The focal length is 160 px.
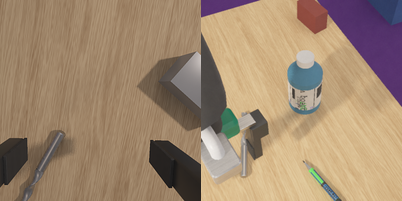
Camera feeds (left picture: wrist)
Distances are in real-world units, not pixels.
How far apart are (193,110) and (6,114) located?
24.2 centimetres

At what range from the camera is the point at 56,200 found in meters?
0.22

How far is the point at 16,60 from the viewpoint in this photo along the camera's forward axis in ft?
0.64

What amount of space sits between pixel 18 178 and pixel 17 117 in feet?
0.28

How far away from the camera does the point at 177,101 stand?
0.728 ft

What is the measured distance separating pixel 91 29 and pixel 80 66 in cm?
4.8

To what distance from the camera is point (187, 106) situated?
0.730ft

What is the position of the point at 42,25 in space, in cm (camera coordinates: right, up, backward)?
(-7.2, 9.3, -19.3)

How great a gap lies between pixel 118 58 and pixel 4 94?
0.502 feet

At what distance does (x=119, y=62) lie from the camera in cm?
20.8

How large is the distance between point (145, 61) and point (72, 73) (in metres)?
0.10

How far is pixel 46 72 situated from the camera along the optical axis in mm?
199

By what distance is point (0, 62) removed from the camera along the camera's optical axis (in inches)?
7.54

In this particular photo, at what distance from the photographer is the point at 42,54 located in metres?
0.20

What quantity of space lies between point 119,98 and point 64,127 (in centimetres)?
8.2

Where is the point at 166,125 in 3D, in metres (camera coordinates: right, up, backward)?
(0.088, -0.034, -0.224)

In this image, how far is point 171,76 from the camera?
19.3 cm

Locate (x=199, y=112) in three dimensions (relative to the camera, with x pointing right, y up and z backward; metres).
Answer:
(0.120, -0.014, -0.206)
